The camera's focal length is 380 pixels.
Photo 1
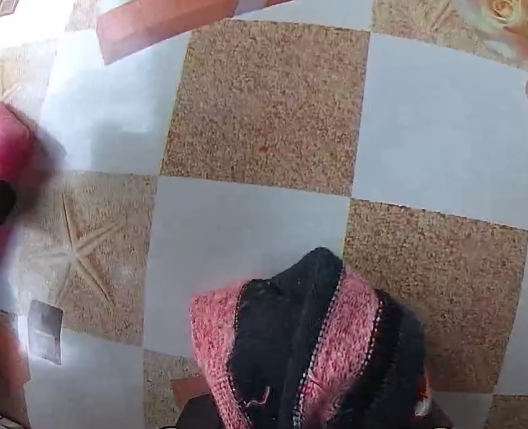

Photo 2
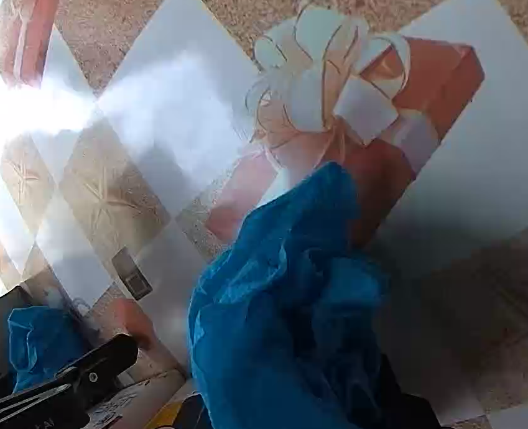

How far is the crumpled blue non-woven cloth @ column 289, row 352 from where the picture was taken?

It's about 8cm away.

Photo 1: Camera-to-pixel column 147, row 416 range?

The camera is 13cm from pixel column 147, row 416.

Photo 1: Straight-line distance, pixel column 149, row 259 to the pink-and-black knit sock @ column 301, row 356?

~7cm

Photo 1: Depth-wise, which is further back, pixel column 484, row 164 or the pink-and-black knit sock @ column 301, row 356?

Pixel column 484, row 164, by depth.

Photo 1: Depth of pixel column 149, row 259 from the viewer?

The depth is 13cm.

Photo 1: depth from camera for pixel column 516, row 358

The depth is 11cm.

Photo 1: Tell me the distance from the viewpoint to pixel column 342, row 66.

It's 12cm away.

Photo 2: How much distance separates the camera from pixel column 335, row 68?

The camera is 10cm from pixel column 335, row 68.

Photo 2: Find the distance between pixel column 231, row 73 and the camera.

About 11cm.

